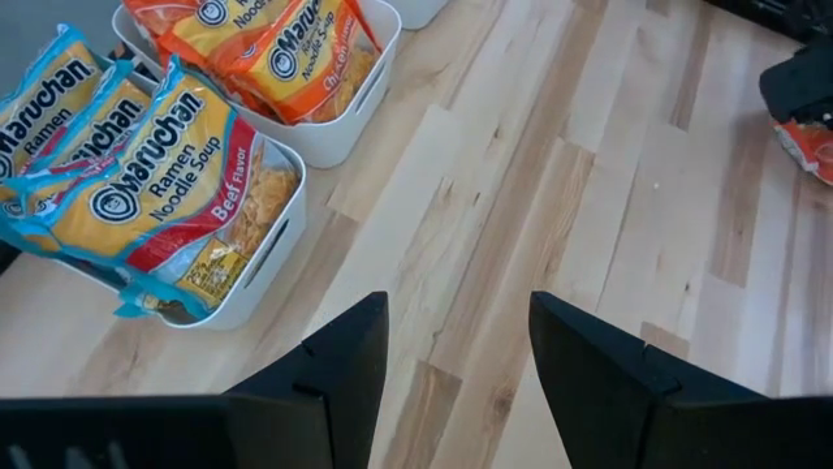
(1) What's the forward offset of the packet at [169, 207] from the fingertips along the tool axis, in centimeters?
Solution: That'd be 14.6 cm.
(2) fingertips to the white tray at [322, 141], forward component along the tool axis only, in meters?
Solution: 0.247 m ahead.
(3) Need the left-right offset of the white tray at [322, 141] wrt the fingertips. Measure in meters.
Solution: Just about 0.090 m to the left.
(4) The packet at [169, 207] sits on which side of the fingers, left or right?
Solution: I'm going with left.
